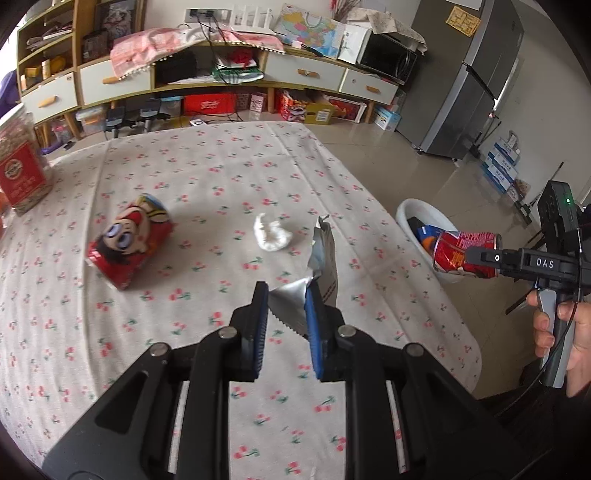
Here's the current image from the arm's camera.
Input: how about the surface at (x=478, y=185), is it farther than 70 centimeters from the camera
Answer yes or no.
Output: Yes.
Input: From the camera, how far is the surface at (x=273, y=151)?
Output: Around 34.8 centimeters.
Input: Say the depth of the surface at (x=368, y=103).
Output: Around 134.1 centimeters.
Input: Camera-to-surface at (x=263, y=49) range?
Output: Around 81.4 centimeters.
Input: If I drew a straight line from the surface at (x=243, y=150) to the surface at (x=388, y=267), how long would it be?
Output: Around 27.0 centimeters.
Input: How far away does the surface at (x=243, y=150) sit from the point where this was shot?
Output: Around 33.6 centimeters.
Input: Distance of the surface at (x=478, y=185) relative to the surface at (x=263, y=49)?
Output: Around 212.6 centimeters.
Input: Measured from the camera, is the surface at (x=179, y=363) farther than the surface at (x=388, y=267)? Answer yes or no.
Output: No.
